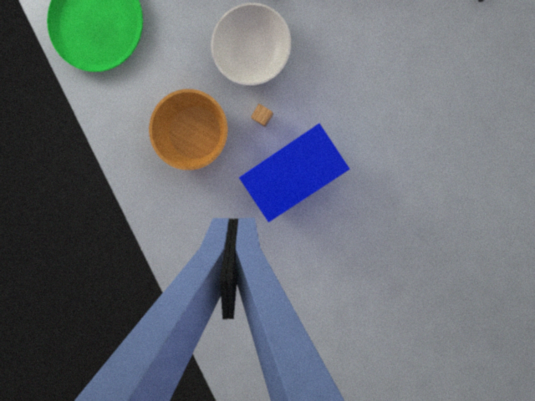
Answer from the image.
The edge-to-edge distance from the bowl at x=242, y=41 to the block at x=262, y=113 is 26 mm.
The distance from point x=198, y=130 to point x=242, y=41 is 146 mm.
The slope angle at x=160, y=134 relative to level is 68°.
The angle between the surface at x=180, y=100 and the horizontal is 68°.
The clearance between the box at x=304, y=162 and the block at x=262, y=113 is 53 mm.
